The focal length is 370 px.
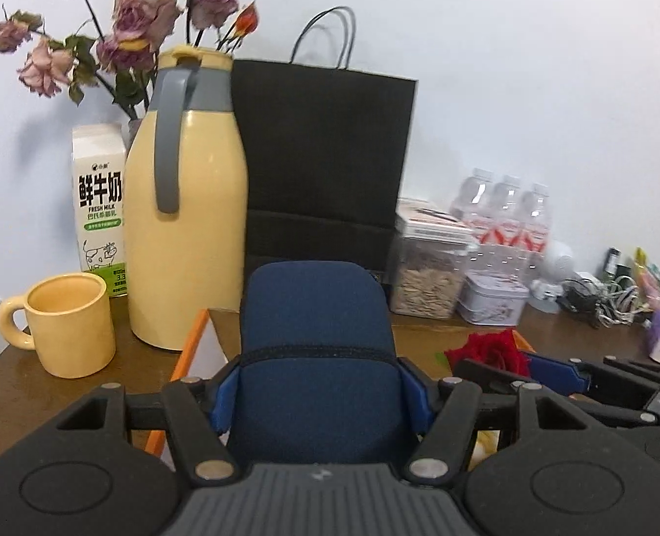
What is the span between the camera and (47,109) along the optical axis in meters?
0.473

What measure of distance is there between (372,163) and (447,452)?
42.5 centimetres

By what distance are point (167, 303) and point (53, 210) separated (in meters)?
0.437

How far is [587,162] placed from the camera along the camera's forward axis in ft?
1.903

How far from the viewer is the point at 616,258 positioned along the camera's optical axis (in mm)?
635

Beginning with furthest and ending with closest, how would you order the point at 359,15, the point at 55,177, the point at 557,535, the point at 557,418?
the point at 55,177 → the point at 359,15 → the point at 557,418 → the point at 557,535

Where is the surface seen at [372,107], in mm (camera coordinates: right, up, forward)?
(54, 202, 428)

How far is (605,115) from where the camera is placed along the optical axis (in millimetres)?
542

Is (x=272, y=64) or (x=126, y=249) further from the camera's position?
(x=272, y=64)

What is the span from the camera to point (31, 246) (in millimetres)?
563

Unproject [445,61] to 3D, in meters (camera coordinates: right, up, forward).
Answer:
(0.190, 0.337, 0.508)

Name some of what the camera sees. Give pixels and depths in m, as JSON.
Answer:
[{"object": "milk carton", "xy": [99, 211], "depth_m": 0.391}, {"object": "yellow thermos jug", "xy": [186, 221], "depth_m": 0.320}, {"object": "navy zip pouch", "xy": [316, 333], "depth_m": 0.138}, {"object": "black paper bag", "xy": [325, 167], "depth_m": 0.458}, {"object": "yellow mug", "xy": [68, 326], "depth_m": 0.270}]

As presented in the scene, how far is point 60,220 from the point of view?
552 millimetres

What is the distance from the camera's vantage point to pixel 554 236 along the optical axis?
637 millimetres

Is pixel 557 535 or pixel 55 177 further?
pixel 55 177

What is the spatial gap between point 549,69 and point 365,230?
0.478 meters

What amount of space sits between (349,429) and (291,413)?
0.067ft

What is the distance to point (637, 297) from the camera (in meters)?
0.596
